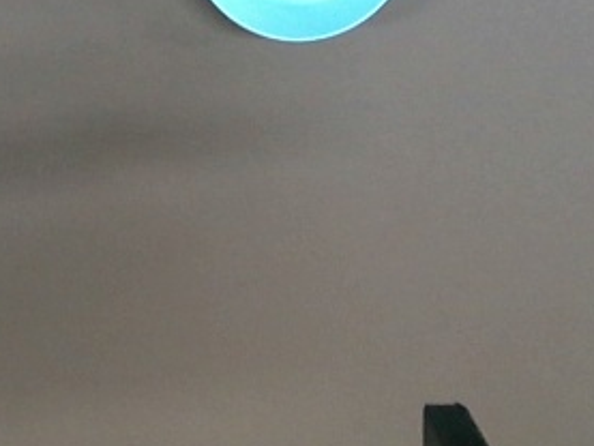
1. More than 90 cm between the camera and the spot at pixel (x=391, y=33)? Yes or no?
no
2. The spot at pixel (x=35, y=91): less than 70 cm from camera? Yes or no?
yes
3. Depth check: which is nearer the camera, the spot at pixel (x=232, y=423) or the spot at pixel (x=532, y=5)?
The nearer one is the spot at pixel (x=532, y=5).
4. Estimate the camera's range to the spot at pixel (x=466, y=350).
It's 57.6 cm away.
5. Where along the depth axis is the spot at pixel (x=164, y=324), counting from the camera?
Roughly 56.2 cm from the viewpoint.
